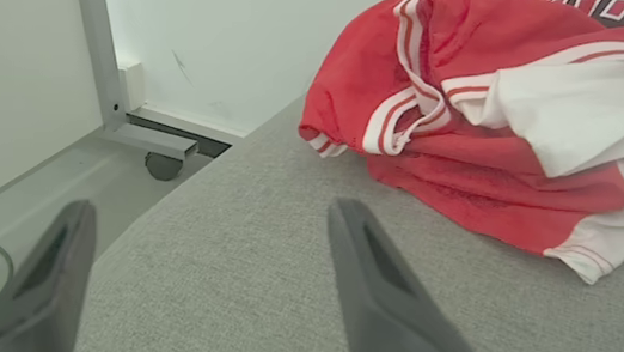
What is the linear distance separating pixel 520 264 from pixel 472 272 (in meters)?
0.023

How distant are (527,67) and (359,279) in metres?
0.280

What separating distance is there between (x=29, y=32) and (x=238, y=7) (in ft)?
1.033

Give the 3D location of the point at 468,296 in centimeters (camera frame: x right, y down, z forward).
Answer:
(7.3, 5.7, 28.7)

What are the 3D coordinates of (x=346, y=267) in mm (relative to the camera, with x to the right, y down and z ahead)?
(6, 16, 102)

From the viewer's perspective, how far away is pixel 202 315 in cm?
28.7

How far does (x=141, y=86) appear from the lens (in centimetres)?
103.3

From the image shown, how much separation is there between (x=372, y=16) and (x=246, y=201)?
0.489 ft

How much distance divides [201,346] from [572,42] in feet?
0.895

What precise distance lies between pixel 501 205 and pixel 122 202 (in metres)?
0.779

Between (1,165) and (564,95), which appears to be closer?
(564,95)

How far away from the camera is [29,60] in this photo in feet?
2.650

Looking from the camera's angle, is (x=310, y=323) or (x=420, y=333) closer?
(x=420, y=333)

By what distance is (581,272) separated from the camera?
285 millimetres

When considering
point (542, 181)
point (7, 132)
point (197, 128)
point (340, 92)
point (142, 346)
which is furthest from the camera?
point (197, 128)

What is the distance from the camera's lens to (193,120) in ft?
3.336

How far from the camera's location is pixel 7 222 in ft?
2.948

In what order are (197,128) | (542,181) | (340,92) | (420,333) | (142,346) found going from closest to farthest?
(420,333), (142,346), (542,181), (340,92), (197,128)

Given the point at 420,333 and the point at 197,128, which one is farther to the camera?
the point at 197,128

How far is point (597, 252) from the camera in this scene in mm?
294

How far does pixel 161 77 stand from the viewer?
100.5cm

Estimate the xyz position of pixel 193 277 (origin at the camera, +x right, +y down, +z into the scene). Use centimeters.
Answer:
(-6.4, 5.6, 30.8)

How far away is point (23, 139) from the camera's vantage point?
2.721ft
